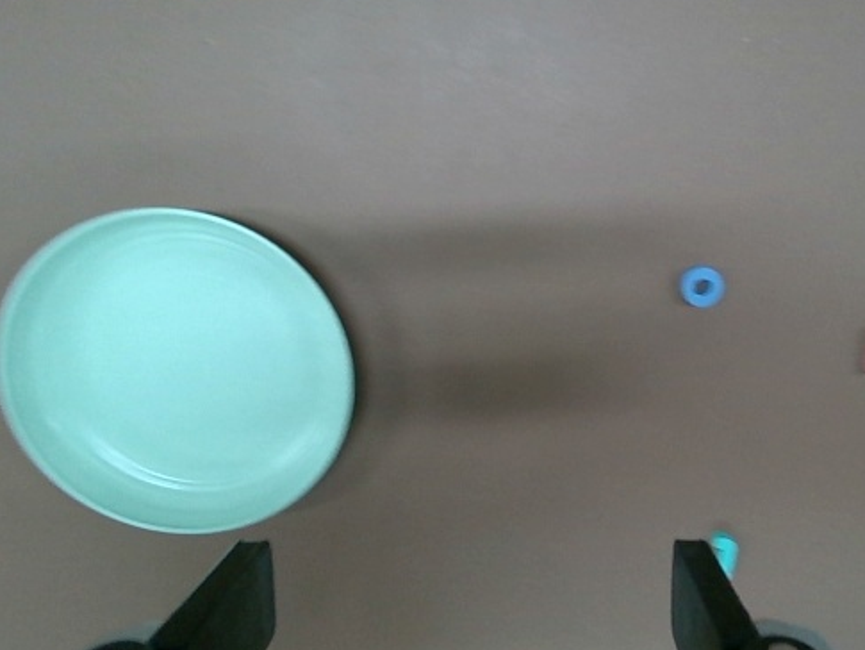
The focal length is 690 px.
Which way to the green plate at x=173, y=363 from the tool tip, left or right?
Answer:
left
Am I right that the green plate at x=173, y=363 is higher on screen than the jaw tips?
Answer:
yes
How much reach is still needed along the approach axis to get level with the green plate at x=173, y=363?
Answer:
10.0 inches
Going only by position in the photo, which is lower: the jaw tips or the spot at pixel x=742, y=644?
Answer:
the spot at pixel x=742, y=644
